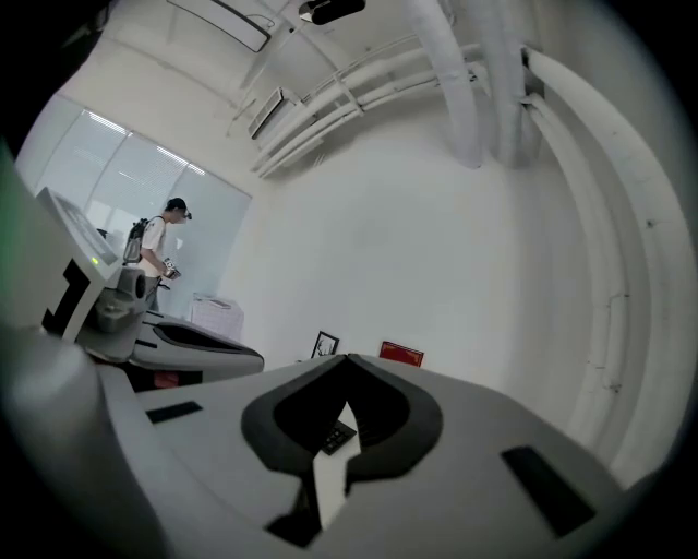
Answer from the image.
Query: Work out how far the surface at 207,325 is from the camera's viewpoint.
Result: Around 1.52 m.
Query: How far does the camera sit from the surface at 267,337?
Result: Around 1.30 m.
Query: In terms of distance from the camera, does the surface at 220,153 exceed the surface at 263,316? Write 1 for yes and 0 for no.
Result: 1
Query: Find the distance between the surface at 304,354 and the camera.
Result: Around 0.98 m.
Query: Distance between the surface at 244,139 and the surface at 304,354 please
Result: Around 3.38 m.
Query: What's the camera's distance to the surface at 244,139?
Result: Around 2.05 m.
